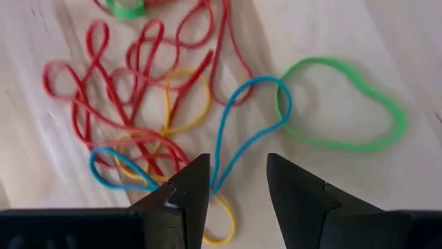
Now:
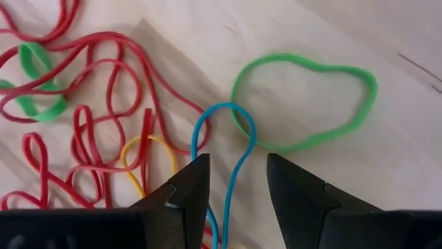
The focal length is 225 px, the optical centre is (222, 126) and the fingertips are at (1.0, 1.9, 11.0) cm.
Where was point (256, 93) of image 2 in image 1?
[303, 85]
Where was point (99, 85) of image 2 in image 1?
[178, 10]
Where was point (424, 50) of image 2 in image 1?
out of view
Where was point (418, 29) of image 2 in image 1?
out of view
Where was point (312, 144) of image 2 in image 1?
[331, 148]
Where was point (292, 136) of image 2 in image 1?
[317, 133]
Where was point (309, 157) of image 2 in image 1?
[324, 156]
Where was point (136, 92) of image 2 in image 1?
[206, 32]
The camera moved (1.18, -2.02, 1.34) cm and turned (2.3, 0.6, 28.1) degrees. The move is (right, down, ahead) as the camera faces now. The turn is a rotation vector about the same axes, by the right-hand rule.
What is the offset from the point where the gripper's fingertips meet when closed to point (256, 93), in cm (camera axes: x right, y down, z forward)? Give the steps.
Match in image 1: (303, 85)
Lens distortion: small
Without the rotation = (303, 85) rotated by (-2.3, -0.6, -28.1) degrees = (273, 62)
Shift in y = 62 - 93 = -31 px
Pixels from centre = 62 - 126 = -64 px
Depth = (focal length * move down - pixels from centre * move ahead) / shift = (225 * (-2.02) - (-64) * 1.34) / (-31) = (-454.5 - (-85.76)) / (-31) = -368.74 / (-31) = 11.9 cm
Right of the camera = (x - centre x) * depth / focal length = (256 - 222) * 11.9 / 225 = 1.8 cm
Down from the camera = (y - centre y) * depth / focal length = (93 - 126) * 11.9 / 225 = -1.7 cm
From the fingertips = (right, down, depth) - fingertips = (1.8, -1.7, 11.9) - (1.0, 1.9, 11.0) = (0.8, -3.6, 0.9) cm
Would the fingertips close on that exact spot? no
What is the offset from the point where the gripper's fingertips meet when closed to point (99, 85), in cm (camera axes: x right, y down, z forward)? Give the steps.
Match in image 1: (178, 10)
Lens distortion: small
Without the rotation = (178, 10) rotated by (-2.3, -0.6, -28.1) degrees = (130, 55)
Shift in x = 130 - 99 = 31 px
Pixels from centre = 130 - 222 = -92 px
Depth = (focal length * move right - pixels from centre * move ahead) / shift = (225 * 1.18 - (-92) * 1.34) / 31 = (265.5 - (-123.28)) / 31 = 388.78 / 31 = 12.5 cm
Right of the camera ≈ -7.0 cm
Down from the camera ≈ -2.3 cm
From the fingertips = (right, down, depth) - fingertips = (-7.0, -2.3, 12.5) - (1.0, 1.9, 11.0) = (-8.0, -4.2, 1.5) cm
Would the fingertips close on that exact spot? no
